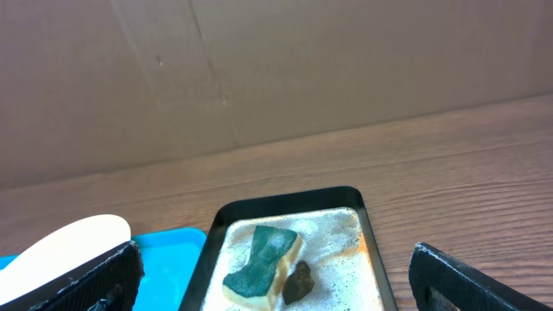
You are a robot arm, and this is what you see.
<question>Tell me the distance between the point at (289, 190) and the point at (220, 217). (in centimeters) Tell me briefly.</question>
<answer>Just about 13.2 centimeters.</answer>
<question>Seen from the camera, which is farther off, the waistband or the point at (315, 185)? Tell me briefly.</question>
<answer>The camera can't see the waistband from here.</answer>
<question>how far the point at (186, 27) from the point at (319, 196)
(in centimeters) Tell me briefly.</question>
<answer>41.4 centimeters</answer>
